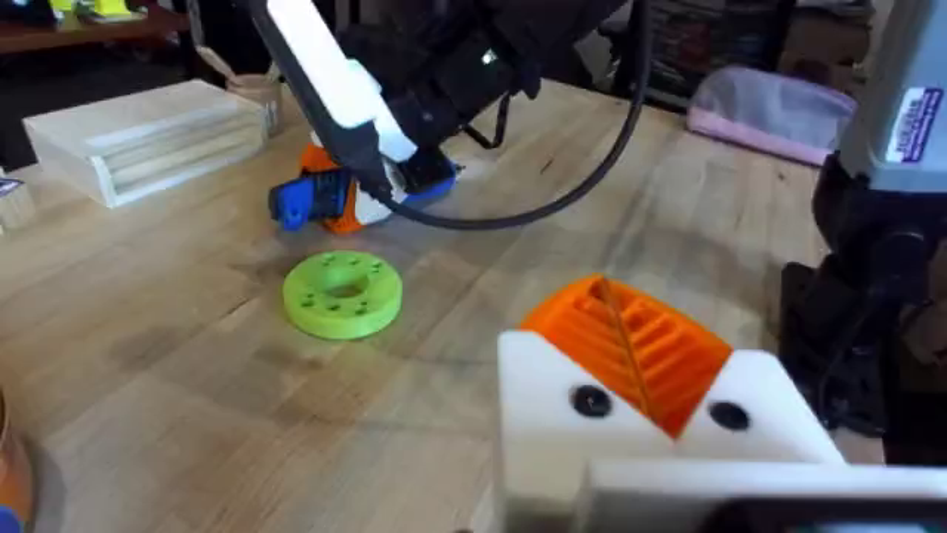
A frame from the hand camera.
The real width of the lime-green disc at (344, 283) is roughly 3 in.
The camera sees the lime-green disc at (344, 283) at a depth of 17 in.
